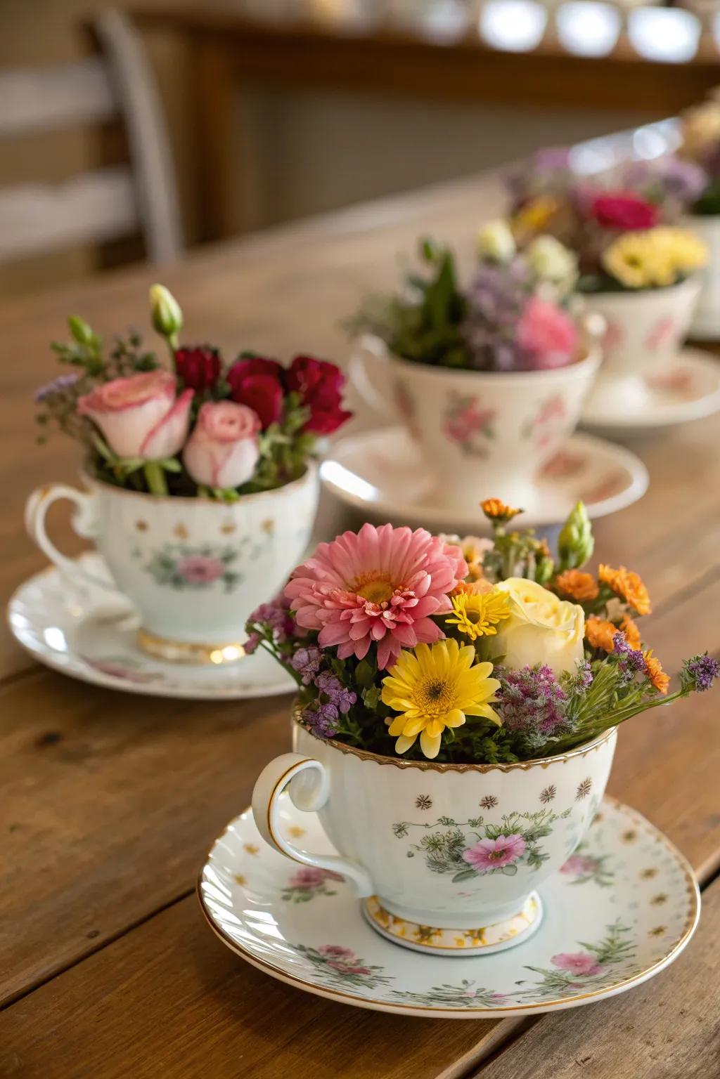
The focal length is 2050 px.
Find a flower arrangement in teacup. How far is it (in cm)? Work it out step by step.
Location: (188, 476)
Edges: (159, 285), (217, 660)
Apparent span = √((217 - 159)² + (660 - 285)²) = 379 px
Real span ≈ 14.4 cm
Depth = focal length × real span / apparent span = 2050 × 14.4 / 379 = 77.9 cm
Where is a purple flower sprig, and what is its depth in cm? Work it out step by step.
Location: (534, 704)
Edges: (501, 667), (554, 739)
Apparent span = √((554 - 501)² + (739 - 667)²) = 89 px
Real span ≈ 2.5 cm
Depth = focal length × real span / apparent span = 2050 × 2.5 / 89 = 57.6 cm
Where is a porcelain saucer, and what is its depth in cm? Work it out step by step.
Location: (543, 973)
Edges: (206, 917), (694, 926)
Apparent span = √((694 - 206)² + (926 - 917)²) = 488 px
Real span ≈ 14.7 cm
Depth = focal length × real span / apparent span = 2050 × 14.7 / 488 = 61.8 cm
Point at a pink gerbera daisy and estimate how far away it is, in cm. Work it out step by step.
Location: (376, 589)
Edges: (294, 609), (466, 567)
Apparent span = √((466 - 294)² + (609 - 567)²) = 177 px
Real span ≈ 5.1 cm
Depth = focal length × real span / apparent span = 2050 × 5.1 / 177 = 59.1 cm
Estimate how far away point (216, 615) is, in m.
0.806
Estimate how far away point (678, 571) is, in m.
0.918
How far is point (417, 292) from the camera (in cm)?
97.9
